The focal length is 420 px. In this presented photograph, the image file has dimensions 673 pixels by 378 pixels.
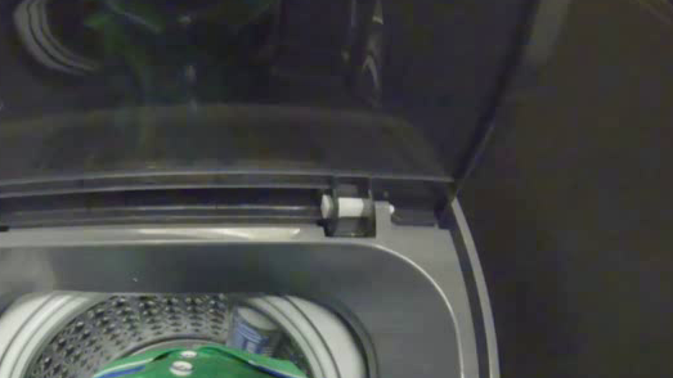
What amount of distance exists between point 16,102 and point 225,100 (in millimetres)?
106

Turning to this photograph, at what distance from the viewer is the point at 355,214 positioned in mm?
239

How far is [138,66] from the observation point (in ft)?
0.554

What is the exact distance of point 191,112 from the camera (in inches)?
7.63

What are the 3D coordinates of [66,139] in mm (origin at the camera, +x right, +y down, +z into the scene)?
(-135, -35, 181)

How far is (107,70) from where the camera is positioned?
165mm

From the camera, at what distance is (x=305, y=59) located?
18.9 cm

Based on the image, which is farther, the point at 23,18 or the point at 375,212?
the point at 375,212

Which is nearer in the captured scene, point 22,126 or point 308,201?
point 22,126

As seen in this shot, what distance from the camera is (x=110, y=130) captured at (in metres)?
0.187

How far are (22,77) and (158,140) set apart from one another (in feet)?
0.264

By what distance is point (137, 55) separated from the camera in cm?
16.5

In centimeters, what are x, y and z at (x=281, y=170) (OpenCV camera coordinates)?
(-3.0, -1.2, 22.9)

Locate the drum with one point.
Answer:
[64, 365]

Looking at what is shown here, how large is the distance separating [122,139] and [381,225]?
0.498 ft

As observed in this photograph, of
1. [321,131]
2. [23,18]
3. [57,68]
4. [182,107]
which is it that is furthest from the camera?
[321,131]

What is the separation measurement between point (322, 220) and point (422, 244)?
63 mm

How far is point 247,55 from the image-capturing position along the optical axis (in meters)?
0.181
